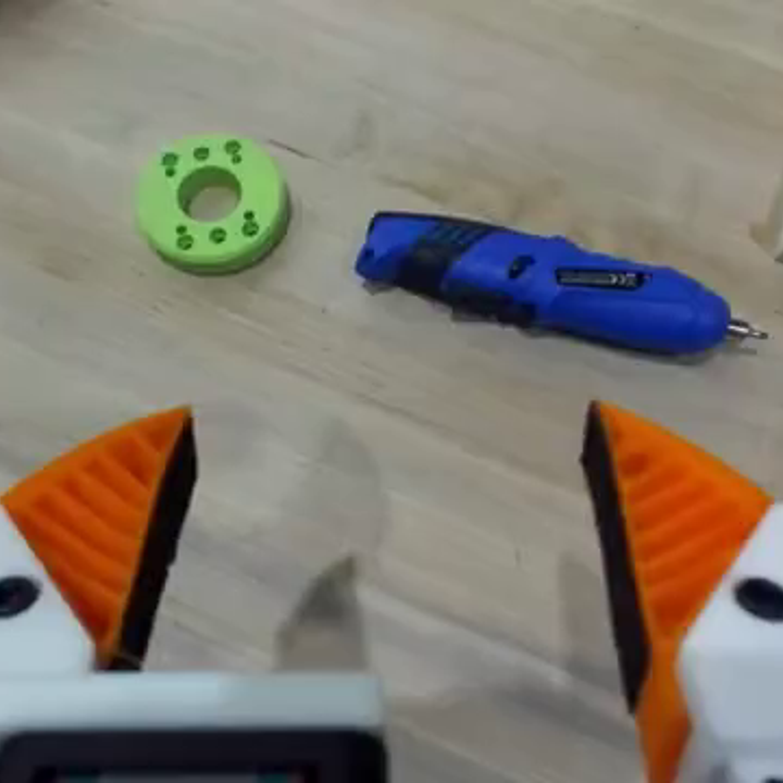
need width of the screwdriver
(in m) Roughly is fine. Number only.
0.05
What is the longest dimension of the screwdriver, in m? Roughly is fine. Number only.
0.22
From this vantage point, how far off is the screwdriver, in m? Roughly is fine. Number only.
0.43
